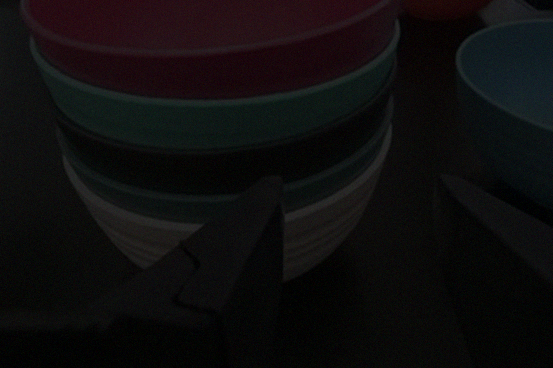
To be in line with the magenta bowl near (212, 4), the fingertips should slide 6.4 centimeters to the left.
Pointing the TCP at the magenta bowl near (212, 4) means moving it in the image up.
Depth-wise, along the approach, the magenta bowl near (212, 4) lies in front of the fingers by 19.0 centimeters.
